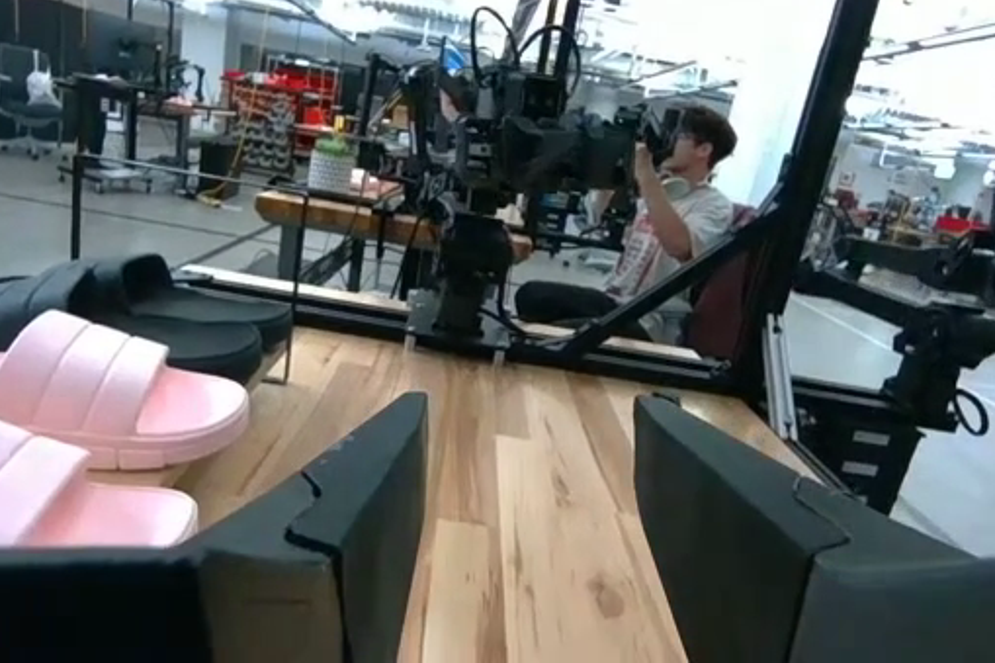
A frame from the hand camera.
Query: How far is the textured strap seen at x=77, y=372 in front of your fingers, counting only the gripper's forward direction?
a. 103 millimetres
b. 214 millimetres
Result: b.
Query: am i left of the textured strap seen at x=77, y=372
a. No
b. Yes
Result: a.
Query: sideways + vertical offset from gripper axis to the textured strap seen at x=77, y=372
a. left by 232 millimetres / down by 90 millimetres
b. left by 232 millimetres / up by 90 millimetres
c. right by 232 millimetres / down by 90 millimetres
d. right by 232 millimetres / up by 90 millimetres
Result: a.
